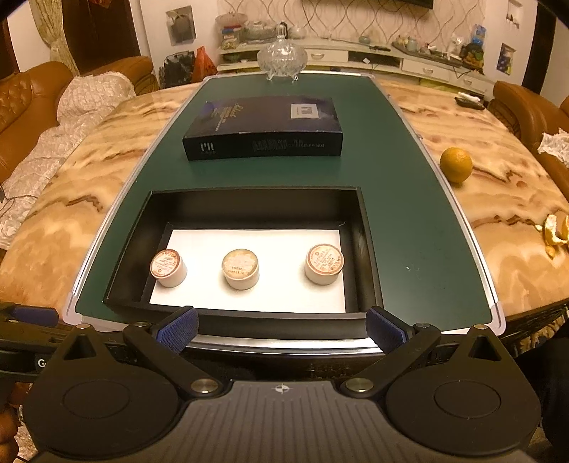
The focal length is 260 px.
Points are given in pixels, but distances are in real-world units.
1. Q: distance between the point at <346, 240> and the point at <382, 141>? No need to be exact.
27 centimetres
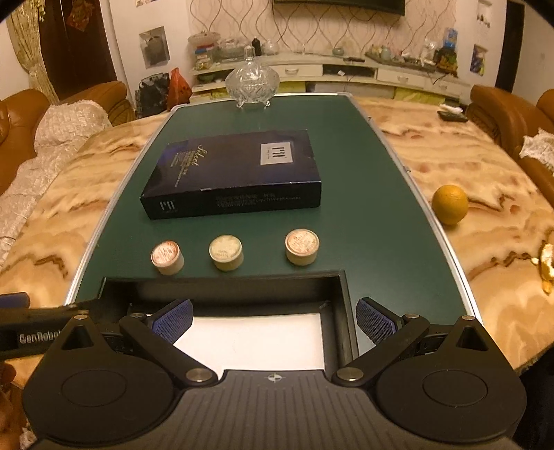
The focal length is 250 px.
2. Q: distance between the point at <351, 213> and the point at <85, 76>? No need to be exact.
276 centimetres
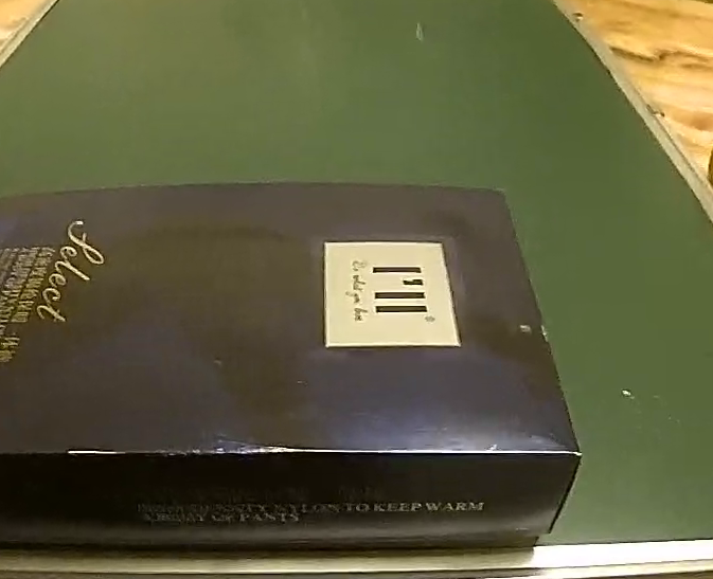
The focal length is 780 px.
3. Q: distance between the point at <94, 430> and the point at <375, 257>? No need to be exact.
13 centimetres
